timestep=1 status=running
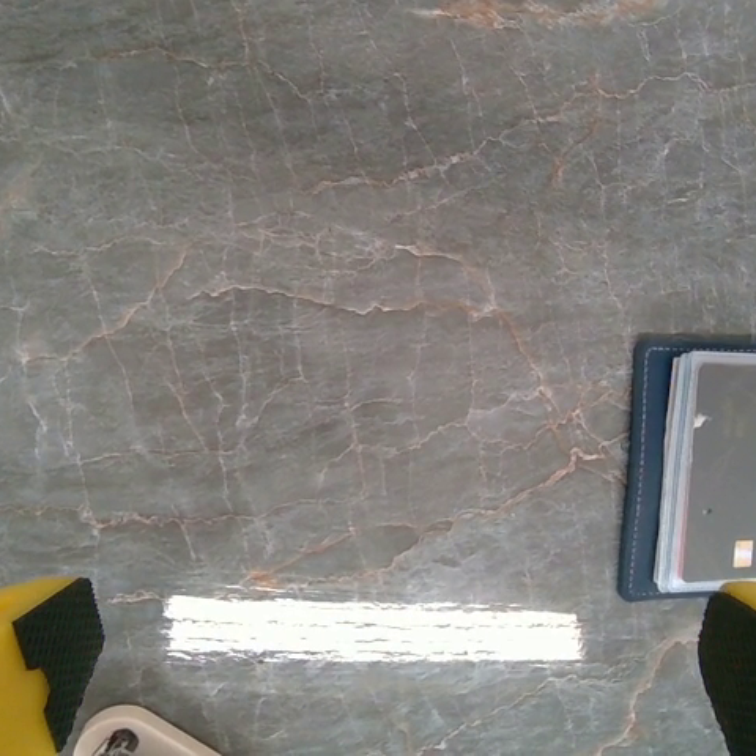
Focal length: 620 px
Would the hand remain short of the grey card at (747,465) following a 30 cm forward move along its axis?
No
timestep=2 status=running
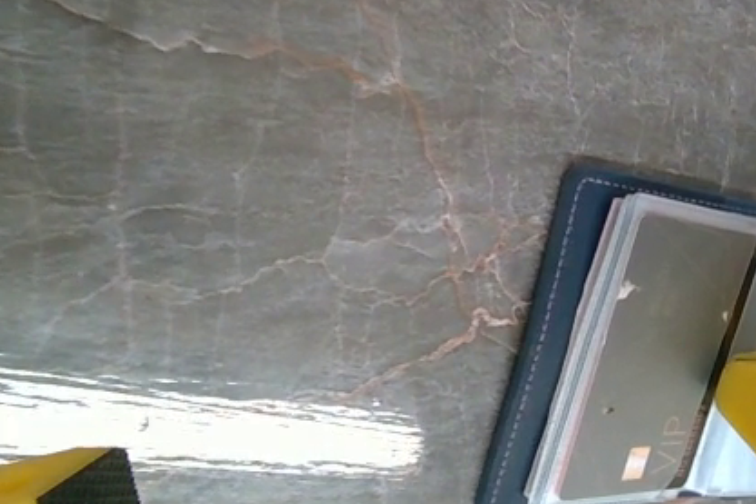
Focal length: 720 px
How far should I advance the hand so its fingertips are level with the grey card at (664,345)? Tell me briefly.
Close to 10.3 cm.
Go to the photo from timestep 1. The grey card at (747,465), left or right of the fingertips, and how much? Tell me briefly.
For the grey card at (747,465): 13.6 cm right.
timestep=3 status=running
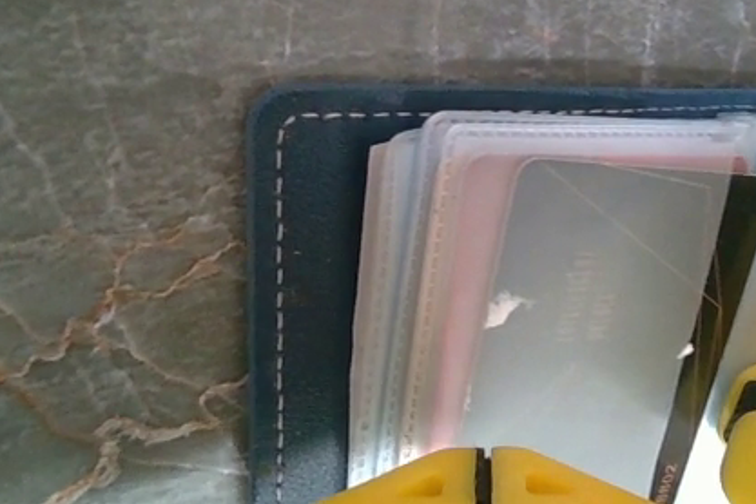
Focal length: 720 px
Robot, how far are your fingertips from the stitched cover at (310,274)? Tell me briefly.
Roughly 3.5 cm.
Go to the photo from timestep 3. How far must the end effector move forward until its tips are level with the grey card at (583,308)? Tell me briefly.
2.3 cm forward.
